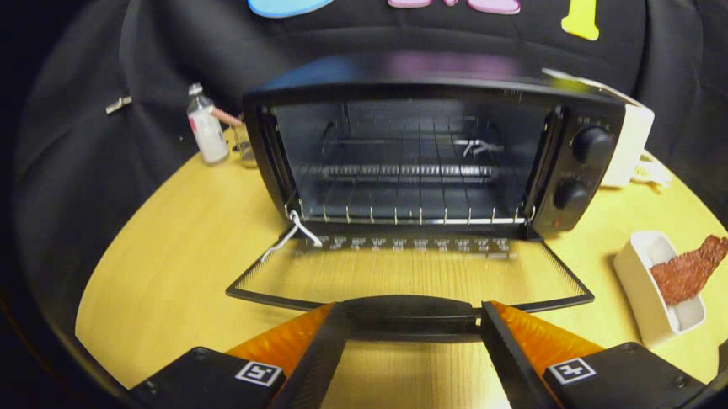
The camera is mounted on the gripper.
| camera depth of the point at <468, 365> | 18.1 cm |
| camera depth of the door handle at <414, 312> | 14.5 cm |
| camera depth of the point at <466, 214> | 29.0 cm |
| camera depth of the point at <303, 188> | 29.6 cm |
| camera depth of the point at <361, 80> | 18.3 cm |
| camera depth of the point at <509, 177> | 29.9 cm |
